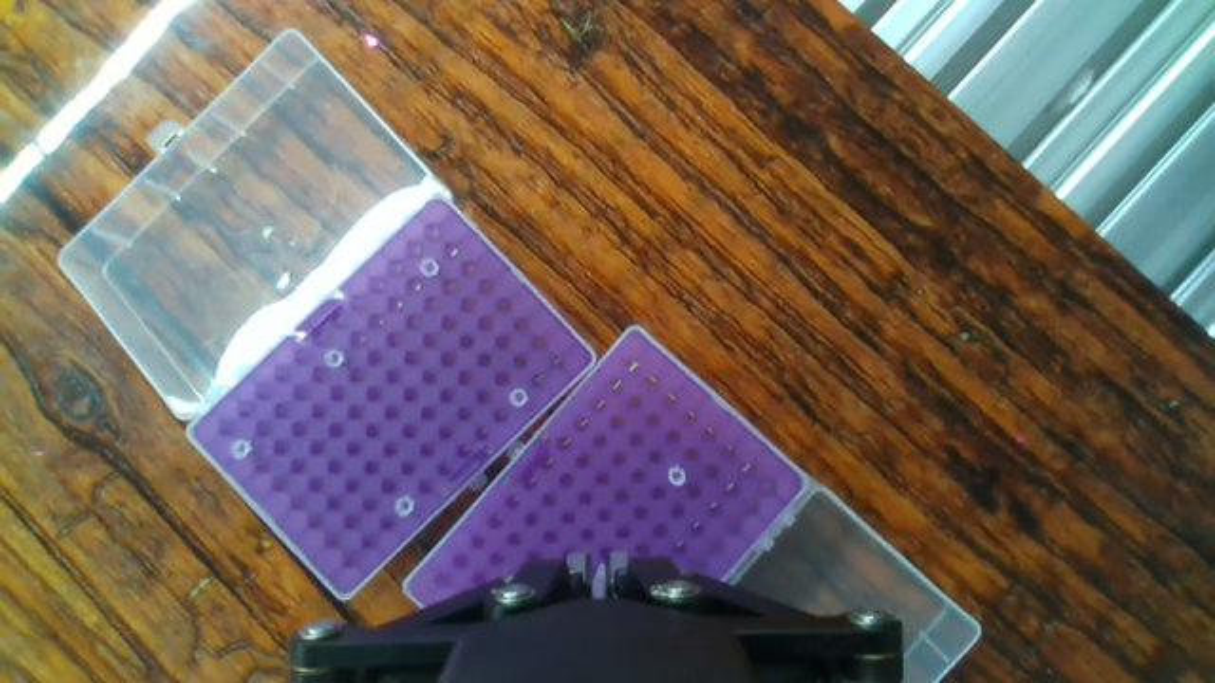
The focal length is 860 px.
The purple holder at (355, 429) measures 3.1 inches across.
